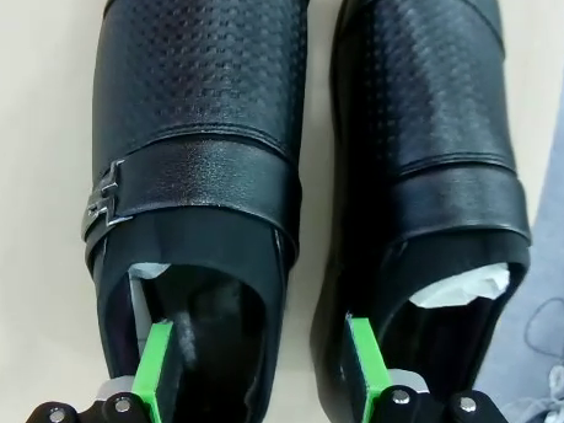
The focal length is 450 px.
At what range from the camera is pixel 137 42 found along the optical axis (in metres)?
0.15

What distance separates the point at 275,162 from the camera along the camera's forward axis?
137 mm

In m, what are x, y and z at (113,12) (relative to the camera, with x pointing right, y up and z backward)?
(-0.066, 0.080, -0.157)

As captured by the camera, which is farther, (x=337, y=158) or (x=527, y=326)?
(x=527, y=326)

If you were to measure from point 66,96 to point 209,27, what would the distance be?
9.1cm

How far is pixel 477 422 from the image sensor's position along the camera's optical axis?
87mm

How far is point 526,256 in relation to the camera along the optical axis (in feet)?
0.47

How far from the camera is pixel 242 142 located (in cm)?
13.2

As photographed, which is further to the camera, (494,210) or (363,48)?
(363,48)

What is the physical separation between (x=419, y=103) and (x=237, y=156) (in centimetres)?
7.6

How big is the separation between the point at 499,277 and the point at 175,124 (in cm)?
12.5

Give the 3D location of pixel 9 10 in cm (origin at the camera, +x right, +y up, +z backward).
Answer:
(-13.2, 9.9, -17.3)

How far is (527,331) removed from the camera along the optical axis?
147.3 cm

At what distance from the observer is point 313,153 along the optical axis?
21.7 centimetres

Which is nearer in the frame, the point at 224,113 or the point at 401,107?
the point at 224,113

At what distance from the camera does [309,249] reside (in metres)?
0.23

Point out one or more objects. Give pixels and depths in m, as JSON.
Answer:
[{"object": "buckled shoe", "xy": [197, 96], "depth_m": 0.136}]

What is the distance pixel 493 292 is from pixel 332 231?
92 millimetres
